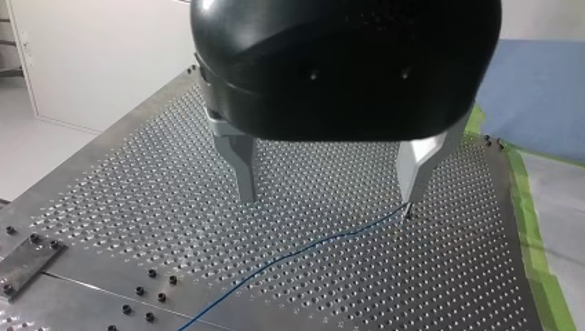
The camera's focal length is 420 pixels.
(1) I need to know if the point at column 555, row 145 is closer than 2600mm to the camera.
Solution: Yep
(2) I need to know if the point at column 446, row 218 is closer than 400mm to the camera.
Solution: Nope
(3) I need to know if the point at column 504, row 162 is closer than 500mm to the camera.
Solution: Nope
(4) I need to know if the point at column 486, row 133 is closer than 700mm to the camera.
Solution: Nope
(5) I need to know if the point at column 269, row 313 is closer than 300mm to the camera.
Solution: Nope
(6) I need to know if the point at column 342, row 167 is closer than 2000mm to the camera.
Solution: Yep
